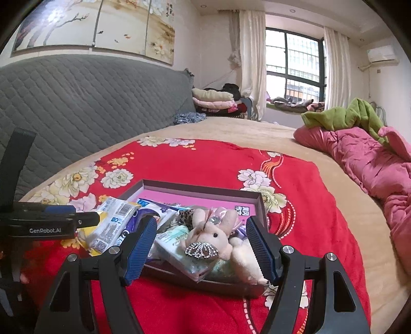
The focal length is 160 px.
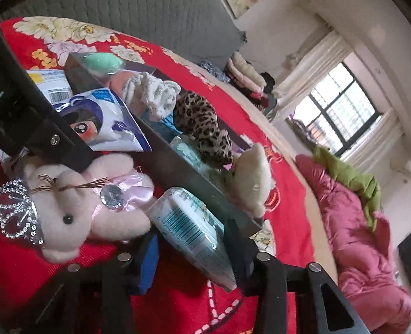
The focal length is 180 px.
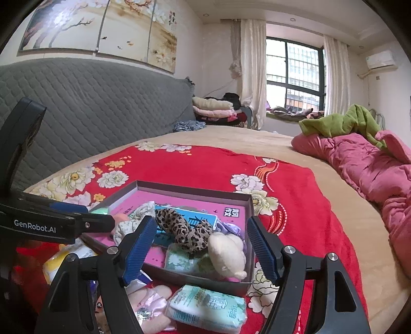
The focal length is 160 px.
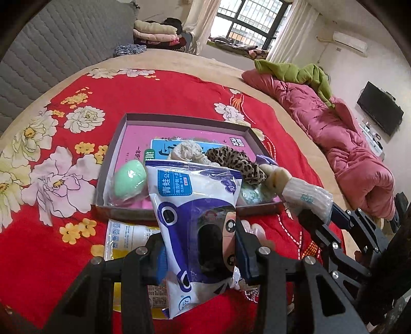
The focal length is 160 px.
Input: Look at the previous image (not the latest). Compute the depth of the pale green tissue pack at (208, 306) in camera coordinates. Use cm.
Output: 11.8 cm.
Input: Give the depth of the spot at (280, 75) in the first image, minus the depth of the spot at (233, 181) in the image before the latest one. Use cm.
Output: 218.5 cm.
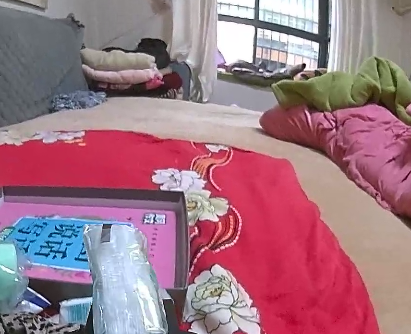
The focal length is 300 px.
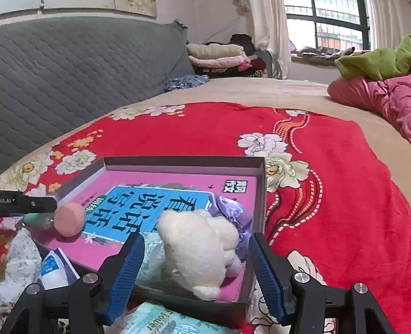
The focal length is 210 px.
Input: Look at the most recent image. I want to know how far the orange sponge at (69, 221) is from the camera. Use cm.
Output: 20.6 cm.
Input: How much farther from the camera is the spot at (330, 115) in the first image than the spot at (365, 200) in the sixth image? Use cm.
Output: 46.7 cm.
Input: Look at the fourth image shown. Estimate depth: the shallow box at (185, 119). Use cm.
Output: 33.2 cm.
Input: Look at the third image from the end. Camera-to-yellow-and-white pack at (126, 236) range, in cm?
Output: 15.5 cm.
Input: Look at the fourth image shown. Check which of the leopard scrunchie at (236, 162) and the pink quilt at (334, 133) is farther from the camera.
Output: The pink quilt.
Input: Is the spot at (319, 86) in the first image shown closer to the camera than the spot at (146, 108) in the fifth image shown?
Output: No.
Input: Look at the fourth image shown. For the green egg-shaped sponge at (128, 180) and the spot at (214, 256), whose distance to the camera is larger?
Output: The green egg-shaped sponge at (128, 180).
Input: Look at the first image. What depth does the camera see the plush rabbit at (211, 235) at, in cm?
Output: 15.7 cm.
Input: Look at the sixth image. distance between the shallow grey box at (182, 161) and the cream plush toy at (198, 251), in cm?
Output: 23.6 cm.
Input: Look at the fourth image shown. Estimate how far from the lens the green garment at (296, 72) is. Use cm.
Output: 77.6 cm.
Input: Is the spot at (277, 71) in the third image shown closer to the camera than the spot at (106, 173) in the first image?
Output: No.
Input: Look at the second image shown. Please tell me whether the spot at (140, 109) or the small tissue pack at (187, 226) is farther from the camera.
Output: The spot at (140, 109).
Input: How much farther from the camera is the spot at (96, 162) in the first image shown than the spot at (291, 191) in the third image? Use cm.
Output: 9.0 cm.
